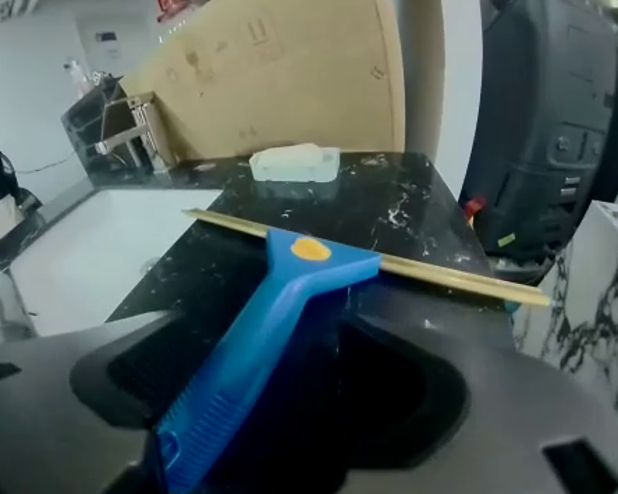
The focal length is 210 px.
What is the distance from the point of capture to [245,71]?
0.773ft

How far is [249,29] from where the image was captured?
184mm

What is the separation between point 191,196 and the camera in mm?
286

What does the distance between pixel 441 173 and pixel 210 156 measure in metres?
0.59

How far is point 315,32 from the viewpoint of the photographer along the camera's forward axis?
0.19m

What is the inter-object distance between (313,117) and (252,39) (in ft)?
0.48

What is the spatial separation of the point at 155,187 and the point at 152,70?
23.5 cm

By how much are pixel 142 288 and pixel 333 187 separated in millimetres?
235

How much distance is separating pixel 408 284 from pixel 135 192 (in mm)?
484

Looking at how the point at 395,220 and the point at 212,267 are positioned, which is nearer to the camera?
the point at 212,267

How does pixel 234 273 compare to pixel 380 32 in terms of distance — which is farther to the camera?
pixel 380 32

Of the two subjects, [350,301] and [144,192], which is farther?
[144,192]

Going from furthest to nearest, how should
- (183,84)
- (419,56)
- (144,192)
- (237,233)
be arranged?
(419,56)
(144,192)
(183,84)
(237,233)

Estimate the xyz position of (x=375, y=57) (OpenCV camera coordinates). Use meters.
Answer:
(0.099, -0.231, 0.206)

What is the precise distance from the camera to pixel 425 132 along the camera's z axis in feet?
1.79

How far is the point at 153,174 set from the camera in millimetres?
375

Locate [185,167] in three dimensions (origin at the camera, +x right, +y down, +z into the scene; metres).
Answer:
(-0.259, -0.166, 0.373)

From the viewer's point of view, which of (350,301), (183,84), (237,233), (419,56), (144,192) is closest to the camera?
(350,301)

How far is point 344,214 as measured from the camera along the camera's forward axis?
0.702ft

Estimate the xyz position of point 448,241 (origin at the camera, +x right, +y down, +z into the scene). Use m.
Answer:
(0.124, -0.002, 0.179)

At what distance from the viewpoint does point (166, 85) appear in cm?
25.6

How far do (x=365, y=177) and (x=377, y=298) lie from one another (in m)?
0.18

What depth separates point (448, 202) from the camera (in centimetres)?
21.7
